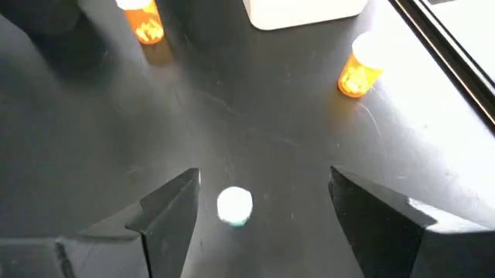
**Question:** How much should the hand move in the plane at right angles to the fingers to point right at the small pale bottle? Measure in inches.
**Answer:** left by 0.8 inches, then down by 2.5 inches

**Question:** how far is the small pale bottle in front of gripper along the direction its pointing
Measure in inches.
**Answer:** 2.8 inches

